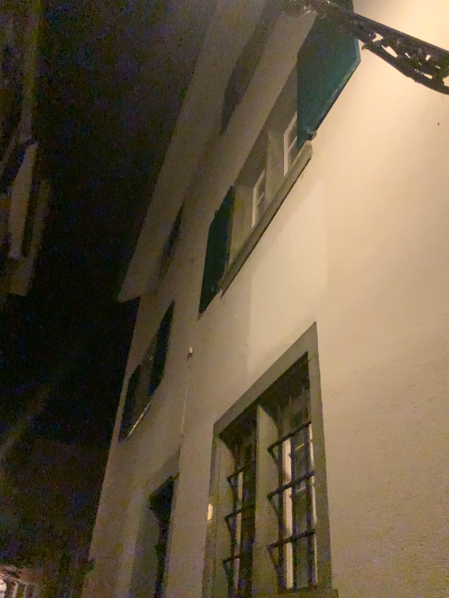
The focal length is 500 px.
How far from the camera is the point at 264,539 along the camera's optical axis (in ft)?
9.78

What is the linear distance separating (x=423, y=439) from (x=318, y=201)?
6.20 feet

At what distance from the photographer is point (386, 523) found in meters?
1.84

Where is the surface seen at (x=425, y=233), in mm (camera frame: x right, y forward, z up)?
(831, 2059, 245)

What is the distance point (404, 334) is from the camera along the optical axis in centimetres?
202

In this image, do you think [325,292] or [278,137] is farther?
[278,137]

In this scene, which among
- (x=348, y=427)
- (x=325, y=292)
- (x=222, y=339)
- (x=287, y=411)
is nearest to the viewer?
(x=348, y=427)

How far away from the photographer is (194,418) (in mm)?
4855

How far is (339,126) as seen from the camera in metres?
3.25

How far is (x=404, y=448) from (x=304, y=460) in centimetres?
99

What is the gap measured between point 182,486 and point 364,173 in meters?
3.23

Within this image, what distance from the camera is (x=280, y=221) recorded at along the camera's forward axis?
12.8ft

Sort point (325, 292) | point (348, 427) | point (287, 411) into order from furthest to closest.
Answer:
point (287, 411) > point (325, 292) > point (348, 427)

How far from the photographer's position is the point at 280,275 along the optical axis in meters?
3.60

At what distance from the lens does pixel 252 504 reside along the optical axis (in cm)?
332

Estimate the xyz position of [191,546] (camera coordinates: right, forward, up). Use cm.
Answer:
(-25, 400, -203)

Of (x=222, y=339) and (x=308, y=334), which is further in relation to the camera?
(x=222, y=339)

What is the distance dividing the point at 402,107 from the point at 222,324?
9.13 ft

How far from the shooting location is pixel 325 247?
2990 millimetres

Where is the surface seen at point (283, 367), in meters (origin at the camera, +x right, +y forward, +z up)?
(0.37, 3.16, -0.47)

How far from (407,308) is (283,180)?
2.28 meters

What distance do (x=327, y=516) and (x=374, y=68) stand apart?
2432 millimetres
